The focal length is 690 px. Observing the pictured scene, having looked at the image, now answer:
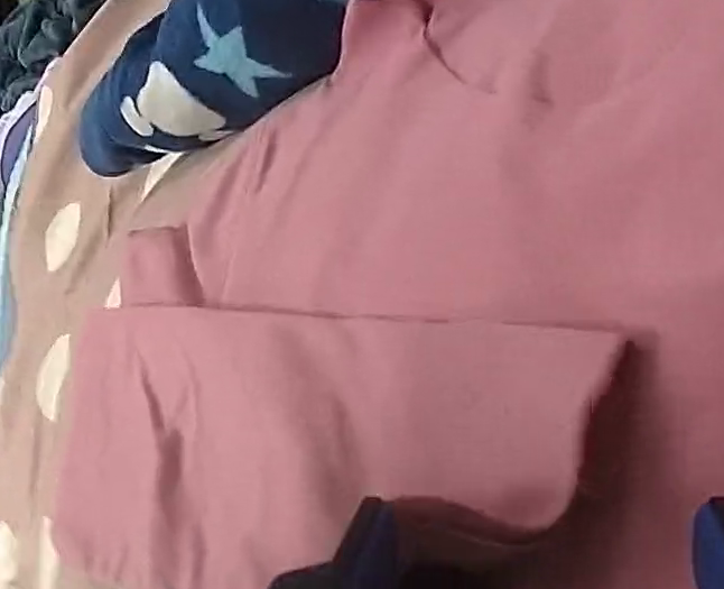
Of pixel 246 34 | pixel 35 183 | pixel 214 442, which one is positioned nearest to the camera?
pixel 214 442

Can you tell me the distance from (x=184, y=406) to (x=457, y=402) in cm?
14.4

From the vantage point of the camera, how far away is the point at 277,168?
0.291 metres

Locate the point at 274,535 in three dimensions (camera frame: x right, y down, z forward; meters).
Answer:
(-0.030, 0.075, 0.208)

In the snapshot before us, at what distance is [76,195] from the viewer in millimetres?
666

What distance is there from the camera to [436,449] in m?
0.168

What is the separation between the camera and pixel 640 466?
0.125 meters

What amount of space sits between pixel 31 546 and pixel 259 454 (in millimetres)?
376

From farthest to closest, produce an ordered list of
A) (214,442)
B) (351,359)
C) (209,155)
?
(209,155), (214,442), (351,359)

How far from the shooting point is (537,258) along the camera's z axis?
0.164 meters

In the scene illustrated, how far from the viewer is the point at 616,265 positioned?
0.475ft

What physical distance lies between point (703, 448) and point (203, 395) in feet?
0.639

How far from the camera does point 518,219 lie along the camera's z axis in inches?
6.82

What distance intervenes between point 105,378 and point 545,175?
0.275 meters

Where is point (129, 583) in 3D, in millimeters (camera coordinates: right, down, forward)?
(-111, 125, 278)

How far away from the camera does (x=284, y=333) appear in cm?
23.6

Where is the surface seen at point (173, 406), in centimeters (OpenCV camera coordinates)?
(-8.1, 4.5, 27.8)

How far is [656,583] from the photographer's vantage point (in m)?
0.114

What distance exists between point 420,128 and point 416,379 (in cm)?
8.6

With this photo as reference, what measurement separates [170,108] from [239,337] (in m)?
0.195

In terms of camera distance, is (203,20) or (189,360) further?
(203,20)

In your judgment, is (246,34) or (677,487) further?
(246,34)

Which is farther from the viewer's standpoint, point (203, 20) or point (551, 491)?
point (203, 20)
